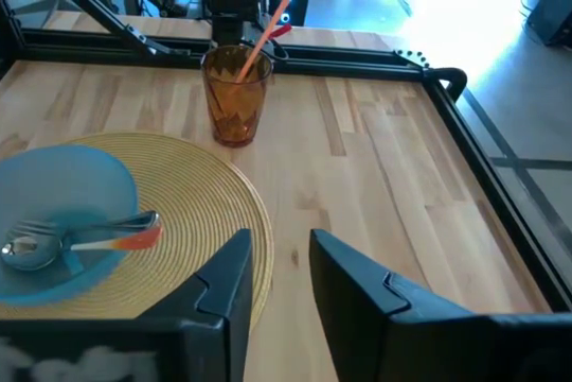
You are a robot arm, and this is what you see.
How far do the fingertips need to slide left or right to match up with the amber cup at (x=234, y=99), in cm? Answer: Left by 3.7 cm.
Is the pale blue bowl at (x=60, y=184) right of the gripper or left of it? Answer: Left.
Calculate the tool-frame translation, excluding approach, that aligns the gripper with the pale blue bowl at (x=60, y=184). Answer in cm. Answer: Left by 22.5 cm, down by 7.1 cm.
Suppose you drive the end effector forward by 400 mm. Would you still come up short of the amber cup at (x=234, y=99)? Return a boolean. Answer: False
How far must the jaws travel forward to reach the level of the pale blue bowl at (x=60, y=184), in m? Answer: ~0.257 m.
